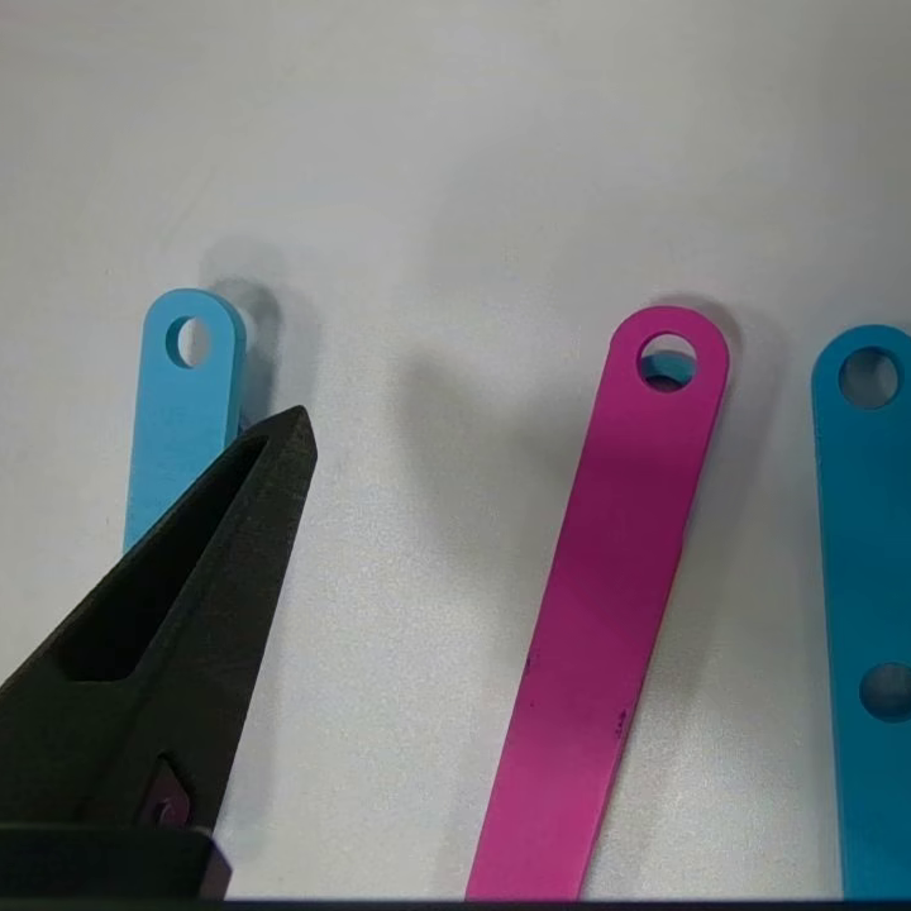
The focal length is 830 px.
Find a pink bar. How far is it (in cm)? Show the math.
Position in the image: (619, 545)
Endpoints: (544, 594), (659, 625)
Size in pixels = sqrt((659 - 544)^2 + (625 - 594)^2) = 119 px
True size ≈ 2.0 cm
Distance = focal length * true size / size in pixels = 830 * 2.0 / 119 = 13.9 cm
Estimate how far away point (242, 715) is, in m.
0.099
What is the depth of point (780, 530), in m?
0.140
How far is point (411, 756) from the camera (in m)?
0.157
